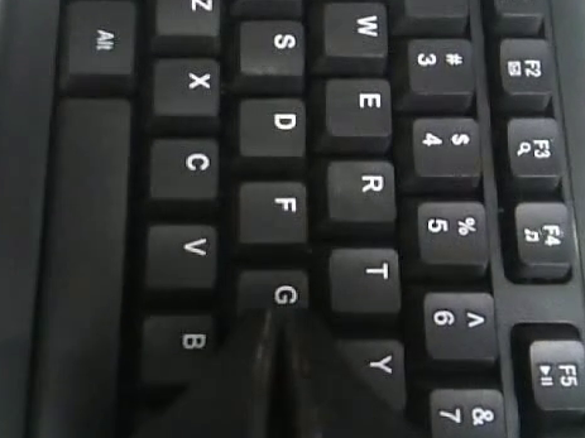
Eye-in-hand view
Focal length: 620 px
Q1. Need depth of the surface at x=466, y=149 from the camera. Reply in plain English.
A1. Looks like 5.4 inches.

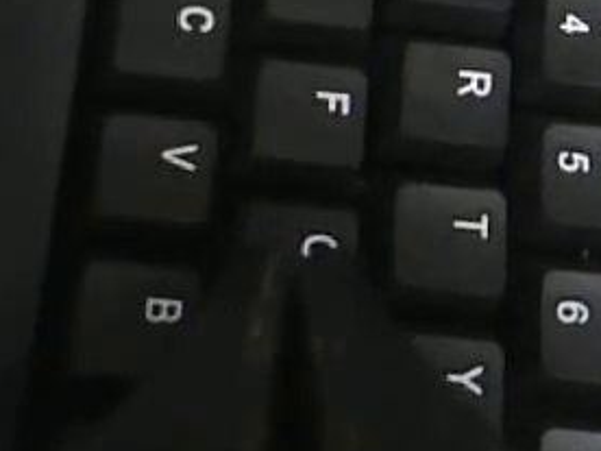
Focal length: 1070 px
Q2. Need depth of the surface at x=467, y=88 from the camera. Reply in plain English.
A2. Looks like 5.5 inches.

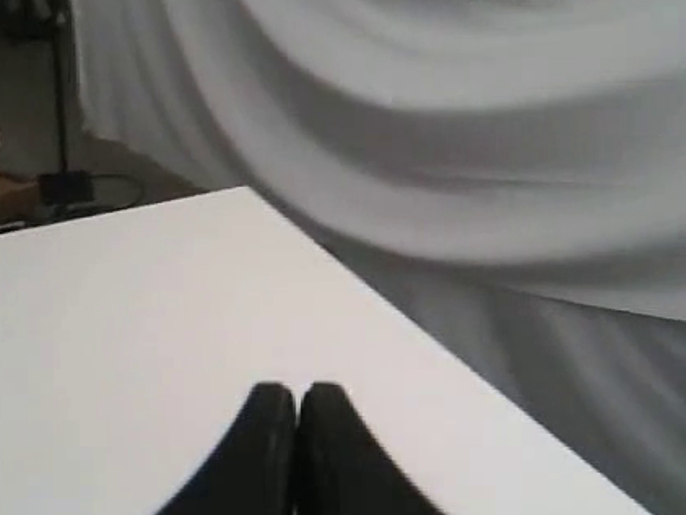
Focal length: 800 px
Q3. Need depth of the surface at x=651, y=488 from the camera. Reply in plain English.
A3. Looks like 49.5 inches.

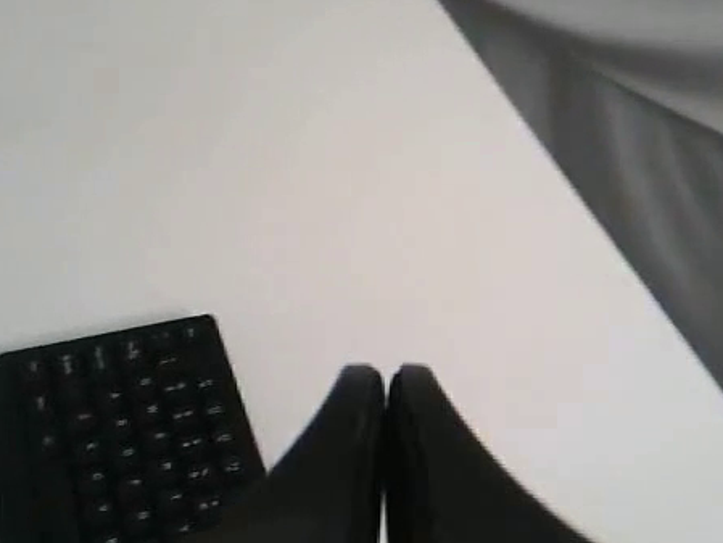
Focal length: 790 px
Q4. Need depth of the surface at x=432, y=274 from the camera. Reply in plain English.
A4. Looks like 25.2 inches.

